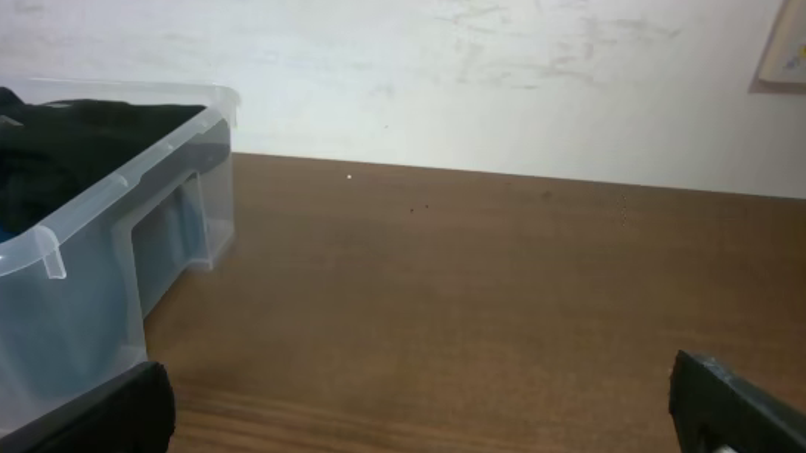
Query: Which direction and how far sideways to align the fingertips with the container seen at column 45, row 297 (centimetres)?
Result: 17 centimetres to the left
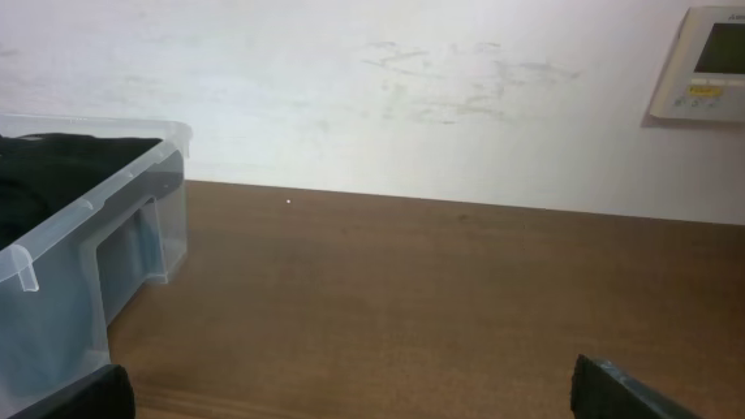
Query: Which direction and how far sideways to align the fingertips with the container seen at column 20, row 307 (centimetres)?
Result: 17 centimetres to the left
